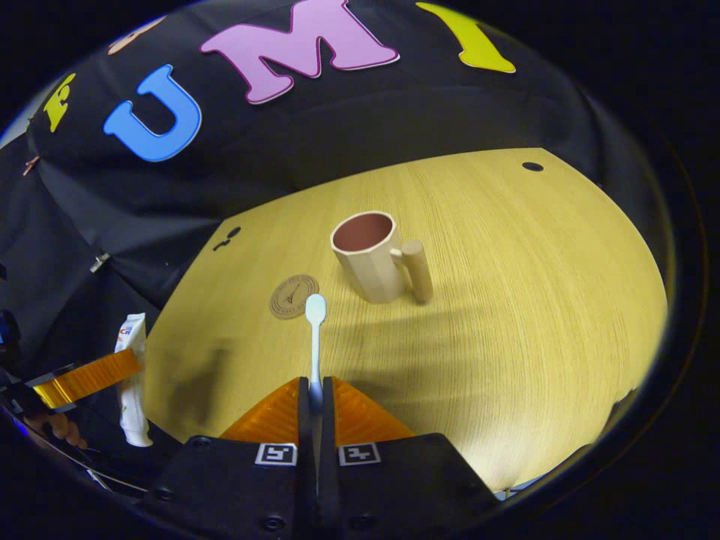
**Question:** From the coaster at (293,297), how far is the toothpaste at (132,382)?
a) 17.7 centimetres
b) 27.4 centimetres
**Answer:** b) 27.4 centimetres

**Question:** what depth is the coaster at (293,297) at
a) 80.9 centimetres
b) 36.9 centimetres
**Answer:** b) 36.9 centimetres

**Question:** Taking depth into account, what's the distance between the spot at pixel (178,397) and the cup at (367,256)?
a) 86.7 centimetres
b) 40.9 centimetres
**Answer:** b) 40.9 centimetres

